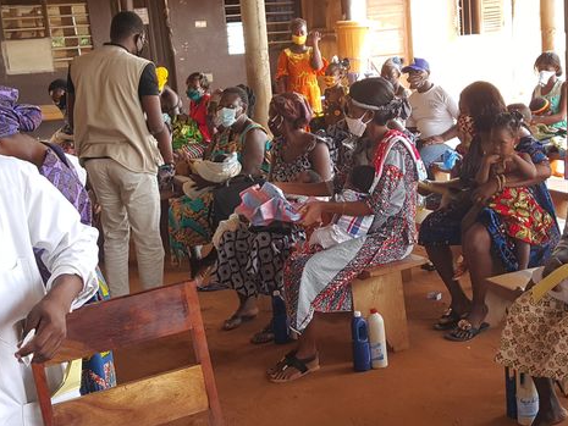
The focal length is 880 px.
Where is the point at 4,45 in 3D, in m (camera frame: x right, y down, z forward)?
(-4.09, -2.46, 13.36)

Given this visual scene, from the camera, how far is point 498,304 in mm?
4329

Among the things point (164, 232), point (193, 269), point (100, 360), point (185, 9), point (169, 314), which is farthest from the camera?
point (185, 9)

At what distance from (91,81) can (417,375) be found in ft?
8.86

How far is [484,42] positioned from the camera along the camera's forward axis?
1724 cm

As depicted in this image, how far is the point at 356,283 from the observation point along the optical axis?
4963 mm

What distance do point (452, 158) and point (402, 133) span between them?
10.4 feet

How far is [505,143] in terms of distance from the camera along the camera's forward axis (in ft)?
16.1

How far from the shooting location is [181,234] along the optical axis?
7010 mm

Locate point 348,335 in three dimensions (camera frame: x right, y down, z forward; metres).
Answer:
(0.42, 0.79, 5.64)

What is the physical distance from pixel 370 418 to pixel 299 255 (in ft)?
3.43

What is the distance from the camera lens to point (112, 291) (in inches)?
228

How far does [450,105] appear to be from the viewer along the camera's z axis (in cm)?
810

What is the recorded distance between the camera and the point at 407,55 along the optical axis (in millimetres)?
16766

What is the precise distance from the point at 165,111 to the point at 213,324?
3227mm

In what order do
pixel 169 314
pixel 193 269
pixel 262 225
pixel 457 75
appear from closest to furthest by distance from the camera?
1. pixel 169 314
2. pixel 262 225
3. pixel 193 269
4. pixel 457 75

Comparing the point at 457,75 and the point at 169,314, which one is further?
the point at 457,75

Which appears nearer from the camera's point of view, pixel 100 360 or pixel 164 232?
pixel 100 360

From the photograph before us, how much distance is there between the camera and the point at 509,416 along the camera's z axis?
13.6 ft

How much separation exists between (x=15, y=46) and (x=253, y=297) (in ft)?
29.0

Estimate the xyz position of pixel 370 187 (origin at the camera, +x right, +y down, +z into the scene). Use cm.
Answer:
(49, -14, 493)

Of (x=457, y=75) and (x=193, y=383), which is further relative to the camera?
(x=457, y=75)

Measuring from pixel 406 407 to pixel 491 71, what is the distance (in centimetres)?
1409
